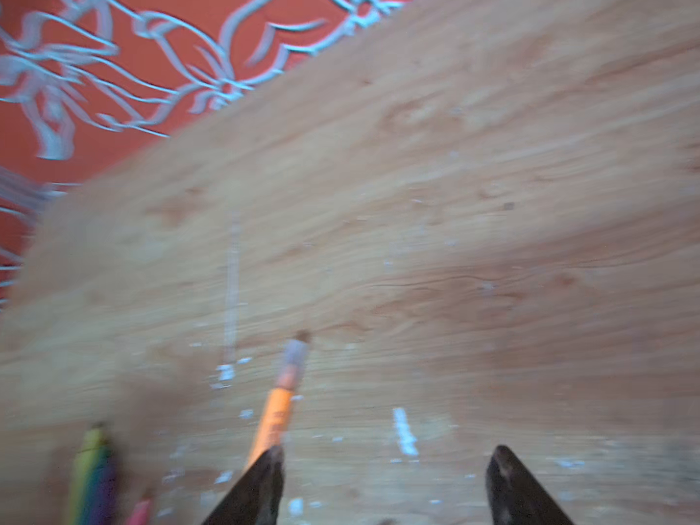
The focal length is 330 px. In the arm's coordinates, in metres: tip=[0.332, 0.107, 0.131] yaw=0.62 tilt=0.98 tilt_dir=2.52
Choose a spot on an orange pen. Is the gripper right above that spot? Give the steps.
Orange pen: at (274, 423)
Spot straight below the gripper: (471, 450)
Gap right in the image ≈ -0.139 m
Gap up in the image ≈ 0.017 m
Image right, in the arm's axes = (cos(yaw), sin(yaw)) = (cos(0.62), sin(0.62)) = (0.814, 0.581)
Image up, in the arm's axes = (-sin(yaw), cos(yaw)) = (-0.581, 0.814)
Move = gap right × image right + gap up × image up = -0.139 × (0.814, 0.581) + 0.017 × (-0.581, 0.814) = (-0.123, -0.067) m
Goal = tip + move = (0.332, 0.107) + (-0.123, -0.067) = (0.209, 0.040) m
Length of the move = √((-0.123)² + (-0.067)²) = 0.140 m
Lined up (within 0.02 m)? 0.140 ≥ 0.02, so no
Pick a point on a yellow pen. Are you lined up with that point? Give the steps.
Yellow pen: at (88, 455)
Spot straight below the gripper: (471, 450)
Gap right in the image ≈ -0.364 m
Gap up in the image ≈ -0.006 m
Image right, in the arm's axes = (cos(yaw), sin(yaw)) = (cos(0.62), sin(0.62)) = (0.814, 0.581)
Image up, in the arm's axes = (-sin(yaw), cos(yaw)) = (-0.581, 0.814)
Move = gap right × image right + gap up × image up = -0.364 × (0.814, 0.581) + (-0.006) × (-0.581, 0.814) = (-0.293, -0.216) m
Goal = tip + move = (0.332, 0.107) + (-0.293, -0.216) = (0.039, -0.109) m
Length of the move = √((-0.293)² + (-0.216)²) = 0.364 m
Lined up (within 0.02 m)? 0.364 ≥ 0.02, so no
